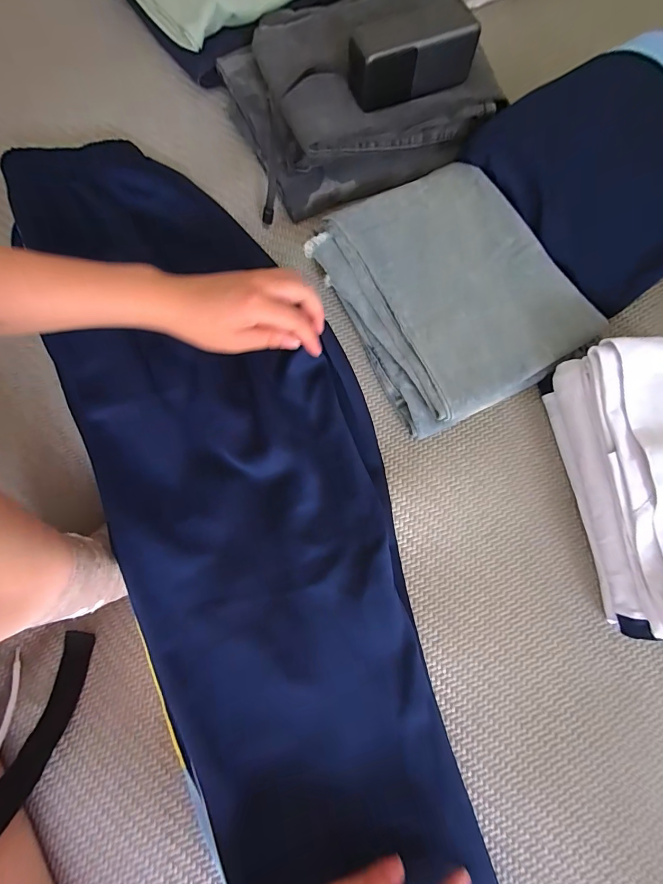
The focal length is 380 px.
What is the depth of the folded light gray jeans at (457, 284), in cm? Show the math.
Opposite edges: (396, 188), (514, 395)
Actual size ≈ 25.9 cm
Size in pixels = √((514 - 396)² + (395 - 188)²) = 238 px
Depth = focal length × actual size / size in pixels = 380 × 25.9 / 238 = 41.4 cm
